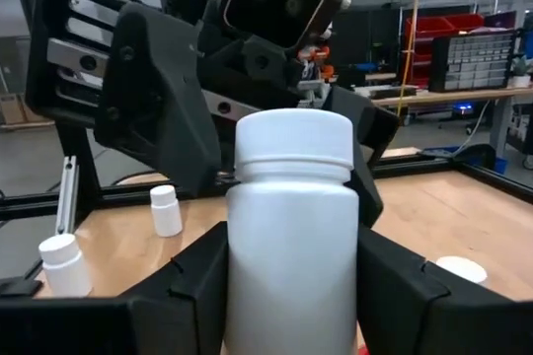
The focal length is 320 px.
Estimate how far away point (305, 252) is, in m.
0.08
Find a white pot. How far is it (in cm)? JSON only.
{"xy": [521, 82], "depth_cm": 236.1}
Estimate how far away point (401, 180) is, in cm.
62.6
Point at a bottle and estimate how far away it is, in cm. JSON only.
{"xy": [293, 206], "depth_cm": 7.8}
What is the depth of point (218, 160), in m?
0.09
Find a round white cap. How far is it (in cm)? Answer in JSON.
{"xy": [164, 192], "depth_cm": 46.9}
